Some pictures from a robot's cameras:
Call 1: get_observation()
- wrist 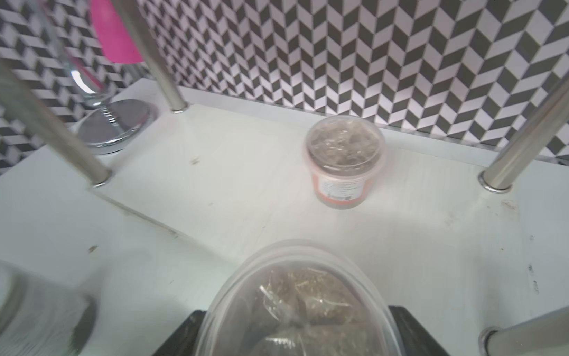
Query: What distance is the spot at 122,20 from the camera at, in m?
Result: 0.310 metres
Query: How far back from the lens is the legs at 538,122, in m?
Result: 0.189 metres
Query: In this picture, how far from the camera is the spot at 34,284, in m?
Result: 0.214 metres
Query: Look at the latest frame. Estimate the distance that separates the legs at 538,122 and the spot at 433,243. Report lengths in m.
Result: 0.124 metres
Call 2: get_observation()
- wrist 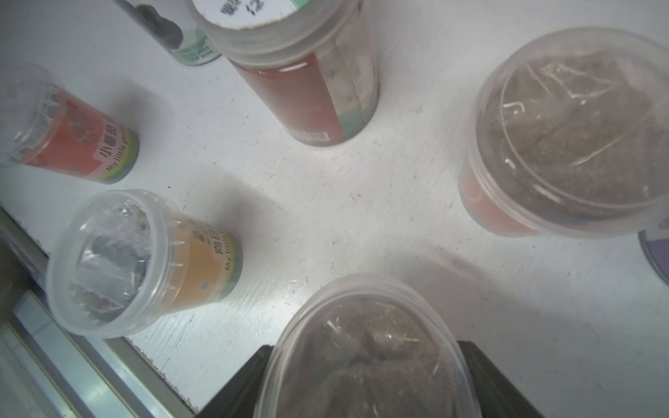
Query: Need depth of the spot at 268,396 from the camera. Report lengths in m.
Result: 0.077 metres
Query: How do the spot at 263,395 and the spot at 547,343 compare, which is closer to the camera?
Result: The spot at 263,395
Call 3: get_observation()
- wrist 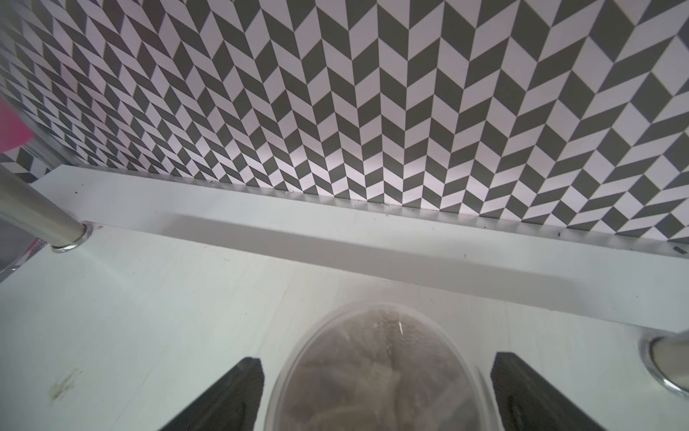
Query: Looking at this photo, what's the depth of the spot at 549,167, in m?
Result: 0.231 metres
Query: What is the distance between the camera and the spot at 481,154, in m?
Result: 0.240 metres
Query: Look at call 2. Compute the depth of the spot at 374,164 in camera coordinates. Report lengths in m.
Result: 0.166 metres
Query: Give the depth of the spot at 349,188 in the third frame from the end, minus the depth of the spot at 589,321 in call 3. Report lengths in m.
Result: 0.066 metres
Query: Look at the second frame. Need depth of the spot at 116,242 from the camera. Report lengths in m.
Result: 0.120 metres
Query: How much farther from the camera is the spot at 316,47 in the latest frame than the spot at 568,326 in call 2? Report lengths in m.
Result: 0.079 metres
